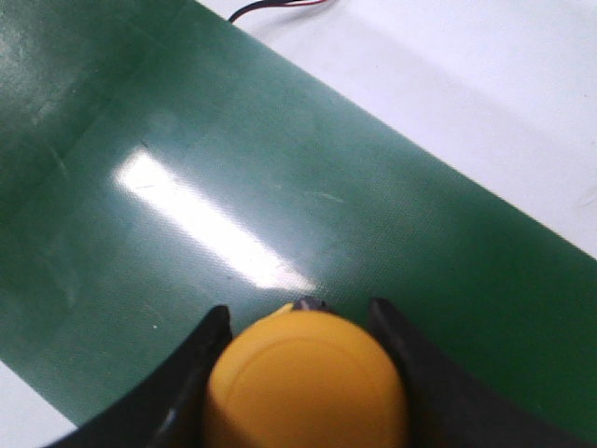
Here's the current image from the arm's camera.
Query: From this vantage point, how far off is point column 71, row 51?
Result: 7.1 inches.
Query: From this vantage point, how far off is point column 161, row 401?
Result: 2.9 inches.
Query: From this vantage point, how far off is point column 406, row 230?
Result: 6.4 inches.
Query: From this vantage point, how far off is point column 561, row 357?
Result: 6.0 inches.
